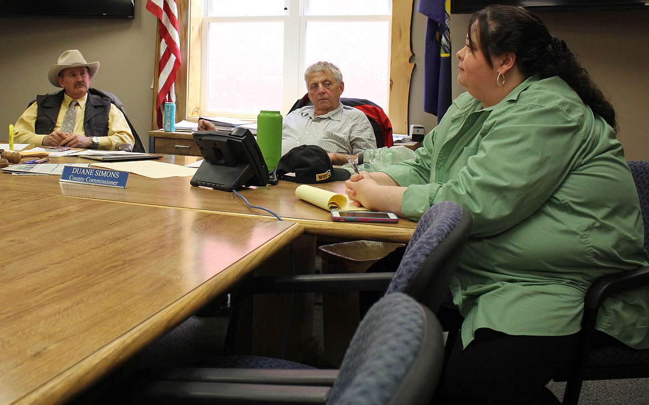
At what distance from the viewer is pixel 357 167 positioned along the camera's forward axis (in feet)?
7.17

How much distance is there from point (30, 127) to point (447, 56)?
2.66m

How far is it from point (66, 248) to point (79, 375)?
0.49 meters

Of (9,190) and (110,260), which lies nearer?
(110,260)

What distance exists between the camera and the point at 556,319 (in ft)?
3.67

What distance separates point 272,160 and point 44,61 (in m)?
3.76

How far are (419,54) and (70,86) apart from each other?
2.34 metres

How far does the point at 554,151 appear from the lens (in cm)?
115

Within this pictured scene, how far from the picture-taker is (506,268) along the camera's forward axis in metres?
1.19

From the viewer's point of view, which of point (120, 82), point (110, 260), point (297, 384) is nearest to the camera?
point (297, 384)

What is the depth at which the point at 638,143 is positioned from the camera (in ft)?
11.1

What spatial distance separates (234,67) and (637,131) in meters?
2.93

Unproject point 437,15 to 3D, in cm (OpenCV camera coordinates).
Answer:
(69, -115, 338)

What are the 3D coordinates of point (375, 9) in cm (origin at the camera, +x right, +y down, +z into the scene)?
(38, -141, 404)

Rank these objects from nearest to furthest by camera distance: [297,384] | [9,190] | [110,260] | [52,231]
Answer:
[297,384]
[110,260]
[52,231]
[9,190]

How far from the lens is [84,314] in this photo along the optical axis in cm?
69

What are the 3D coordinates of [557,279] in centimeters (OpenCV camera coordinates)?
(49, 16, 117)

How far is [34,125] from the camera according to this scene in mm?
3523

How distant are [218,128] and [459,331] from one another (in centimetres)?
282

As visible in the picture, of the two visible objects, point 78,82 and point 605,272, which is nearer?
point 605,272

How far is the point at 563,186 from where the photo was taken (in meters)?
1.19

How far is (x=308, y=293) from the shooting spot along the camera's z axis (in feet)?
6.95

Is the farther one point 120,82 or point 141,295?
point 120,82
